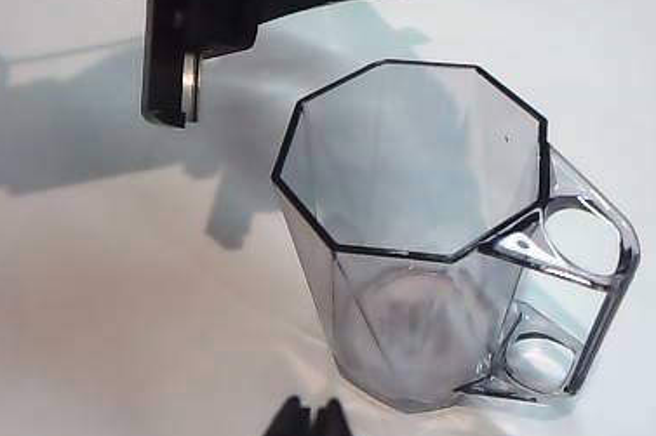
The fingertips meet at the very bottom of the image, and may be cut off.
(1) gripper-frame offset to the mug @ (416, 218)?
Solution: Right: 15 mm, down: 101 mm, forward: 170 mm.
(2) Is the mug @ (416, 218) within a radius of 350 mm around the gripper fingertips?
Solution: Yes.
